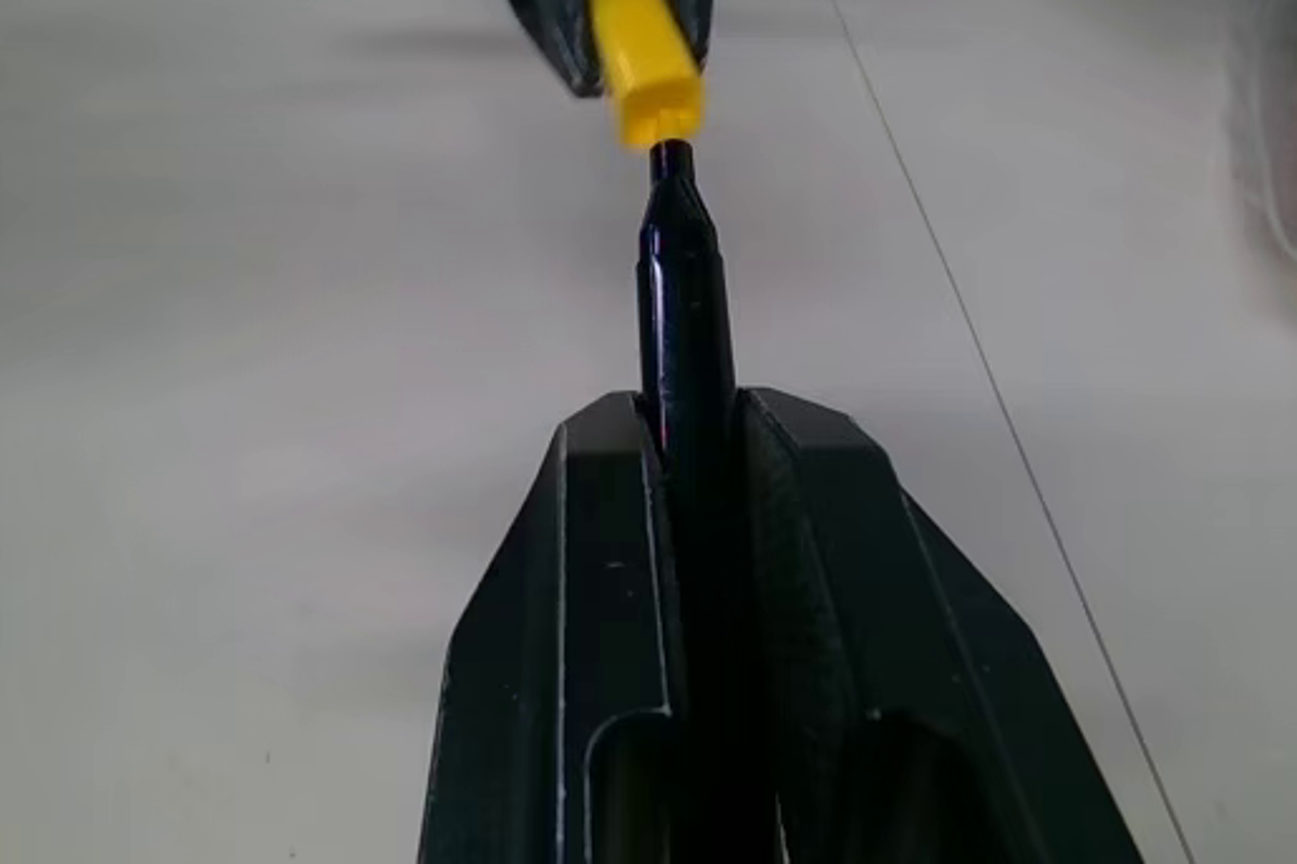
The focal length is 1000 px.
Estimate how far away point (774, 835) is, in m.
0.072
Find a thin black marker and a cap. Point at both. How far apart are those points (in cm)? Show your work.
Thin black marker: at (676, 318), depth ≈ 9.8 cm
Cap: at (638, 36), depth ≈ 12.1 cm
Offset across the image ≈ 3.6 cm
Depth offset = 12.1 - 9.8 = 2.3 cm
Total distance = √(offset across the image² + depth offset²) = √(3.6² + 2.3²) = 4.3 cm
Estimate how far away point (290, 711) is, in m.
0.194
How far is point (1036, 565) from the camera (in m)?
0.259
